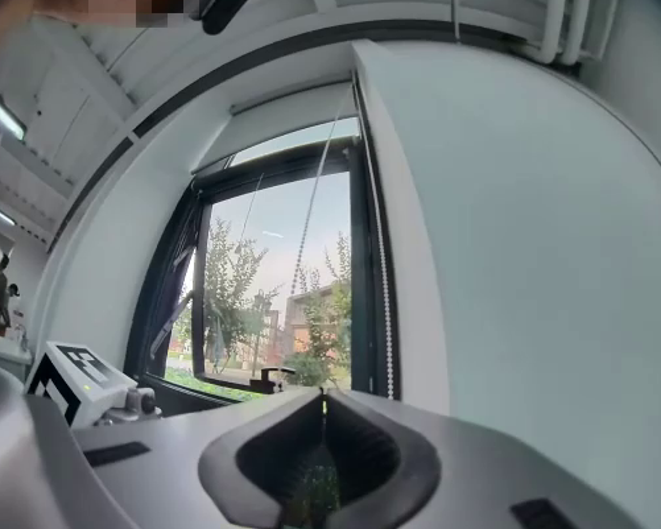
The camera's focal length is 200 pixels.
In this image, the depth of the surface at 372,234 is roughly 40.8 cm.
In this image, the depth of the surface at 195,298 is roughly 69.3 cm.
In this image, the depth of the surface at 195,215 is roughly 74.2 cm.
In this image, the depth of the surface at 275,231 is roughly 69.3 cm.
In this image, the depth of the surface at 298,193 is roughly 71.8 cm.
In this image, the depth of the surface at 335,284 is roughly 58.9 cm.
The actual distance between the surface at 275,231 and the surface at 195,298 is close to 41.9 cm.
